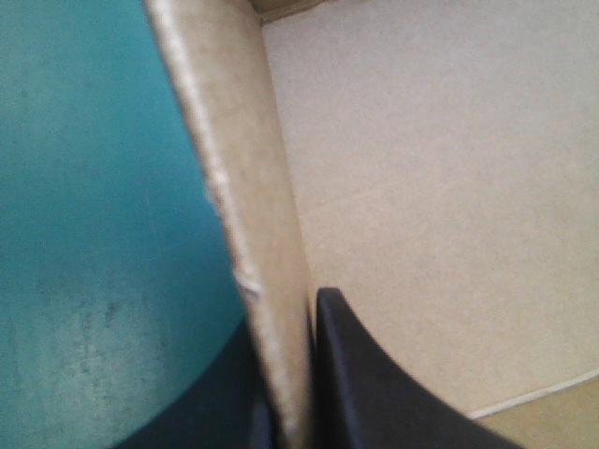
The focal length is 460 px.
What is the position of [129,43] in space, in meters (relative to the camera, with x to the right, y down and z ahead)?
(-0.101, -0.096, 0.283)

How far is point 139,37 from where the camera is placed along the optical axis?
284 mm

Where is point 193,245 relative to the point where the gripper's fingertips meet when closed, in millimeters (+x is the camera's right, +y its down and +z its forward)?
(-61, -6, 149)

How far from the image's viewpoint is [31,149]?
0.274m

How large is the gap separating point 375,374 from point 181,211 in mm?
211

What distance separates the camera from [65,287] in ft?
0.871

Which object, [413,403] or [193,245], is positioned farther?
[193,245]

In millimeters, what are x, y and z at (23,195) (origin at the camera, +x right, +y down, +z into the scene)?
(-158, -3, 271)

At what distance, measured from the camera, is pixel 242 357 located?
0.085m

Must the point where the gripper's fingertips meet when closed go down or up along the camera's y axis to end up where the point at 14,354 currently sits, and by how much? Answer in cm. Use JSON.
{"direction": "down", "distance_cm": 5.4}

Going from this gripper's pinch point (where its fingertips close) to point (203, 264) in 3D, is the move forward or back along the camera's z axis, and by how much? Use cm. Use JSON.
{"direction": "forward", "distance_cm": 14.8}

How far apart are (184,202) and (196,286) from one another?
0.049m

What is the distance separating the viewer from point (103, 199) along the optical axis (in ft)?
0.890

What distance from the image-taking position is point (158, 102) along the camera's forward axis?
279mm

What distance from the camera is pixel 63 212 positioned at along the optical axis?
0.270 m

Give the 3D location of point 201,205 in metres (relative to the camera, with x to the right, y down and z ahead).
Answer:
(-0.055, 0.002, 0.272)

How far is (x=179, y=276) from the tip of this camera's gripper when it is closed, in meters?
0.163

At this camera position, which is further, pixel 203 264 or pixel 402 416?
pixel 203 264

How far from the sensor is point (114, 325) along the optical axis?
26.4 cm

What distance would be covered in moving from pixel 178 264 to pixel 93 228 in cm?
5.3

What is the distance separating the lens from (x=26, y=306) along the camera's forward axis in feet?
0.867

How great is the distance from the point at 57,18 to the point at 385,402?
302 millimetres

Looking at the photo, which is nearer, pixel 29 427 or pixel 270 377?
pixel 270 377

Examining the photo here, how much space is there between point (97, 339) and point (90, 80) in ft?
0.497

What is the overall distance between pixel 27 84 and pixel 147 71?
0.071 metres
